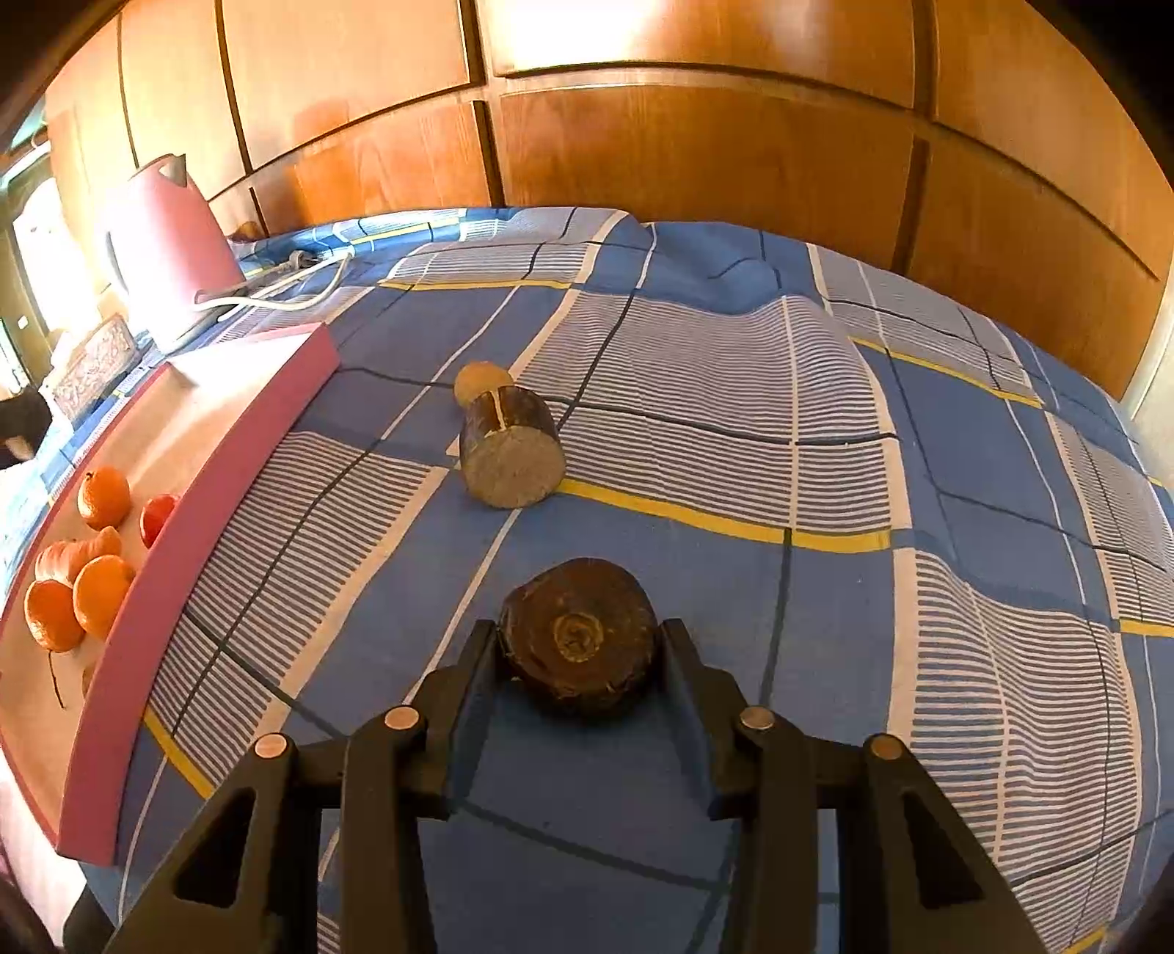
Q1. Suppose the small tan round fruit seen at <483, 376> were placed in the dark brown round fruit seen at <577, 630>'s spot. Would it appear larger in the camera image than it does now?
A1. yes

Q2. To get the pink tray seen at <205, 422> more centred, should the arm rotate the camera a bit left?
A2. yes

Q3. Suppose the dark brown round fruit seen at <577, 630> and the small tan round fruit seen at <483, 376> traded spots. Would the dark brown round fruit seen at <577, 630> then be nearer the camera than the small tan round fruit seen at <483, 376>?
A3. no

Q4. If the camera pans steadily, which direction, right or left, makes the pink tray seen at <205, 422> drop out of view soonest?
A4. right

